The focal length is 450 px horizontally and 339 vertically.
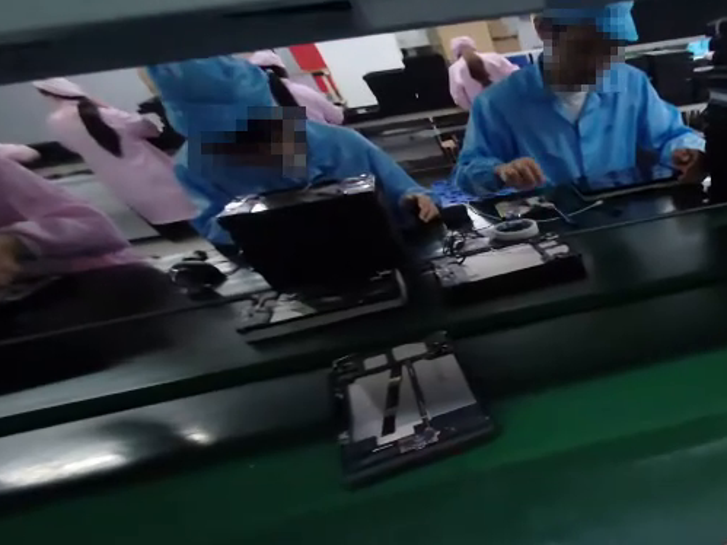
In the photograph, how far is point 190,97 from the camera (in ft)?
3.483

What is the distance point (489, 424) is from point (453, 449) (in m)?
0.046

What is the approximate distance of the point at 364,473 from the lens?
1.458ft

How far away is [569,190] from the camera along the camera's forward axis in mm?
1069

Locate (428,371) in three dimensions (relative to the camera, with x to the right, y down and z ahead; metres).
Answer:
(0.059, 0.150, 0.570)

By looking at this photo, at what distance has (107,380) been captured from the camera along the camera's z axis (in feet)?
3.211

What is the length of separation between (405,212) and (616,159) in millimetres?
573

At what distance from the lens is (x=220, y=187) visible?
51.58 inches

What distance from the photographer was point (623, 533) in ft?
0.881

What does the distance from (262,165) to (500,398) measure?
0.961 meters

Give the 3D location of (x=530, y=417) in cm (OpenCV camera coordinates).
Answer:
(14.1, 18.4, 42.4)

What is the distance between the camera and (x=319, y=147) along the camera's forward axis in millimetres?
1313

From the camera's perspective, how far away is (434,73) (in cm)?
356.6

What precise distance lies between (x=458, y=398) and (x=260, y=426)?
0.242 meters

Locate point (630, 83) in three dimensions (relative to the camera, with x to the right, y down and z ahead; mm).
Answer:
(606, -631, 1133)

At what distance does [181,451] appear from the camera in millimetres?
639
